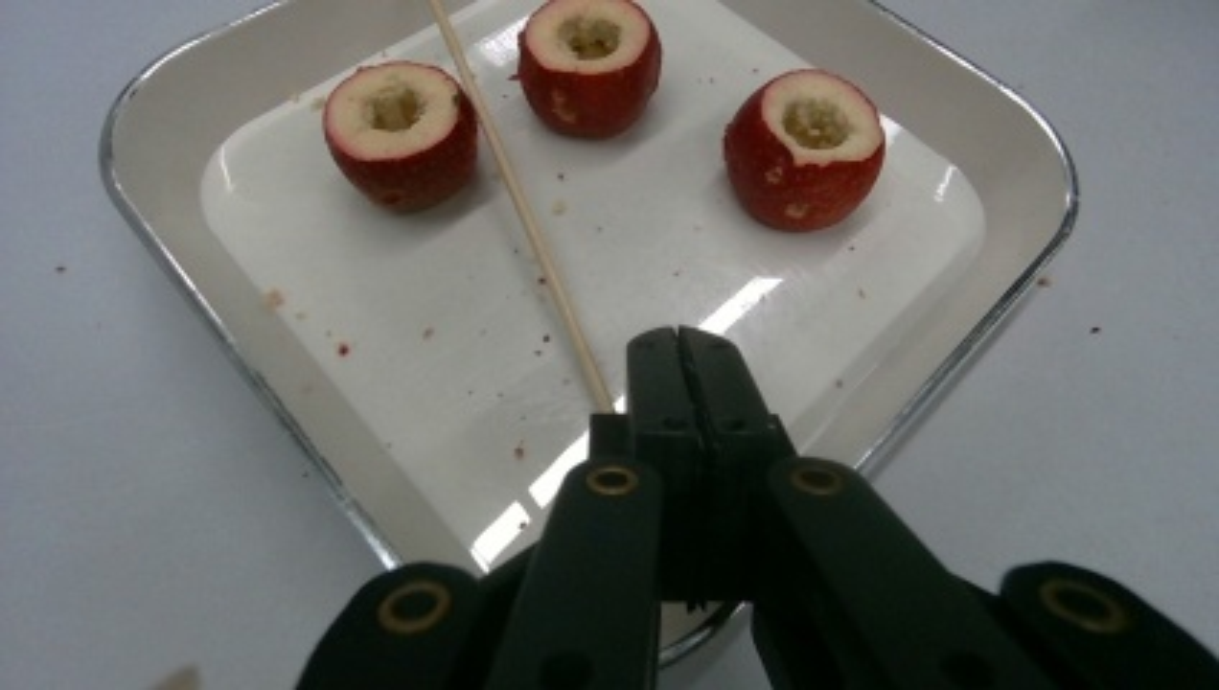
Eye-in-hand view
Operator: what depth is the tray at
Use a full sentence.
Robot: The depth of the tray is 12.0 centimetres.
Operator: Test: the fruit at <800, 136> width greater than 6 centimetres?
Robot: no
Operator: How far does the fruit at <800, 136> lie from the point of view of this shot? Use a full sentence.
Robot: The fruit at <800, 136> is at a depth of 12.2 centimetres.
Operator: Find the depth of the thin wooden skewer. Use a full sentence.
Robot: The thin wooden skewer has a depth from the camera of 11.5 centimetres.
